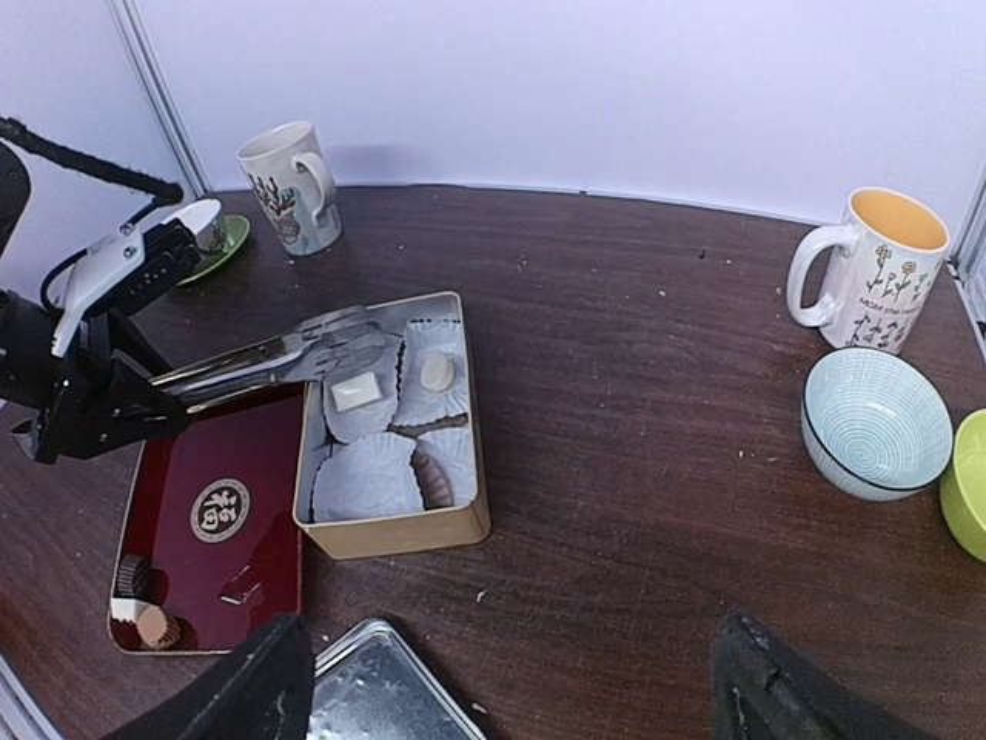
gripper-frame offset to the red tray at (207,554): 21.8 centimetres left, then 16.9 centimetres down, then 18.0 centimetres forward
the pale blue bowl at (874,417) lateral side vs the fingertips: right
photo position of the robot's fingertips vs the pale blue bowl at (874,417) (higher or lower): lower
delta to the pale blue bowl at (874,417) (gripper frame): 26.2 centimetres right, then 6.7 centimetres down, then 20.3 centimetres forward
